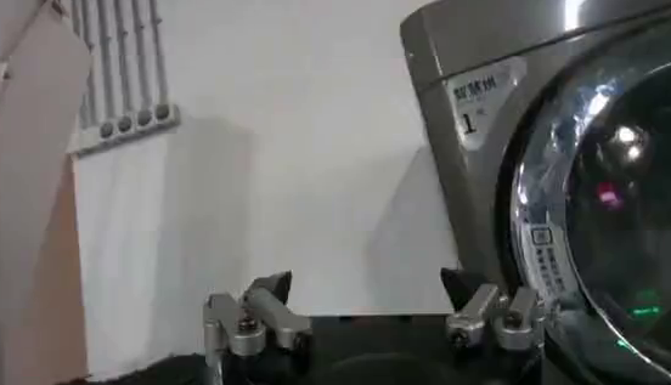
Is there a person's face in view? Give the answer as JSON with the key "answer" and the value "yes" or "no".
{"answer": "no"}

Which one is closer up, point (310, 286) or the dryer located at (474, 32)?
the dryer located at (474, 32)

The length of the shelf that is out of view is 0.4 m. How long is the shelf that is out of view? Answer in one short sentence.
The shelf is 0.4 m long.

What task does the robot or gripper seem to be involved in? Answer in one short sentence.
It seems to be doing a laundry task at a front-loading machine.

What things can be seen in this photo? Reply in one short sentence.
There is a grey front-loading laundry machine with a round door, a white wall, some pipes on the wall and a two-fingered gripper.

